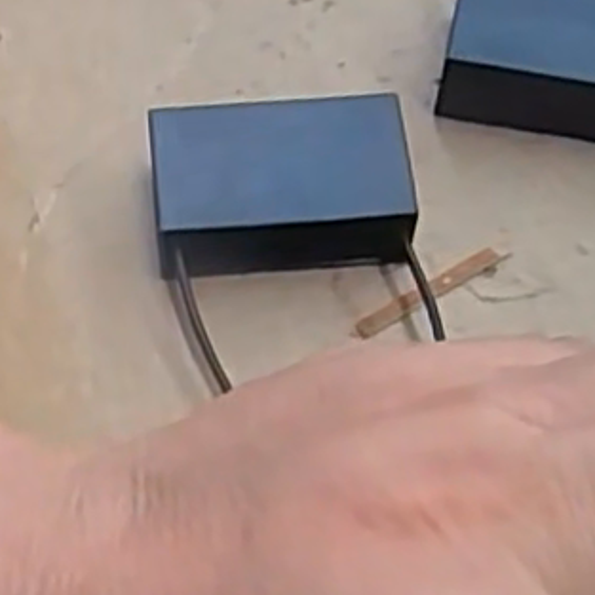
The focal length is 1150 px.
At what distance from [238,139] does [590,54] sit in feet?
0.238

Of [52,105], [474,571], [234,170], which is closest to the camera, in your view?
[474,571]

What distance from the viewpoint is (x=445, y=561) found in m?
0.115

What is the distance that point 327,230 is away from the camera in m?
0.211

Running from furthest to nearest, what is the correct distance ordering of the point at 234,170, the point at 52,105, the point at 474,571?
the point at 52,105 → the point at 234,170 → the point at 474,571

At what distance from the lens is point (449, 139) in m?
0.245

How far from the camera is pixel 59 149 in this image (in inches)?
9.33

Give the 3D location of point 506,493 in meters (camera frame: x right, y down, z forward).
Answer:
(0.021, 0.020, 0.119)

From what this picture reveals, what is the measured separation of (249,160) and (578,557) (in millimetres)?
120

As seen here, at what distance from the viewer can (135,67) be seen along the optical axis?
25.0cm

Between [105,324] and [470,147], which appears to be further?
[470,147]

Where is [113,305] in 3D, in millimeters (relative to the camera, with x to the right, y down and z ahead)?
(-35, 1, 219)

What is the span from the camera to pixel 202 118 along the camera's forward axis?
221 millimetres

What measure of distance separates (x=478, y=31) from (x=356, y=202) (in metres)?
0.051

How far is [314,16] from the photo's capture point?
258 mm

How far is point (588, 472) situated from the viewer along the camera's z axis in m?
0.119

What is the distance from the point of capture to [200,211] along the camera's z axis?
0.209m

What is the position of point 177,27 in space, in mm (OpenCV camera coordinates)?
(-27, -60, 255)

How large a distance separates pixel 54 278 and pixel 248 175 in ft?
0.141

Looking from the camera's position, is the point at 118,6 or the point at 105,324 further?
the point at 118,6

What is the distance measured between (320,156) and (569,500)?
11.2 cm

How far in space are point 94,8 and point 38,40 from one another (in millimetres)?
15
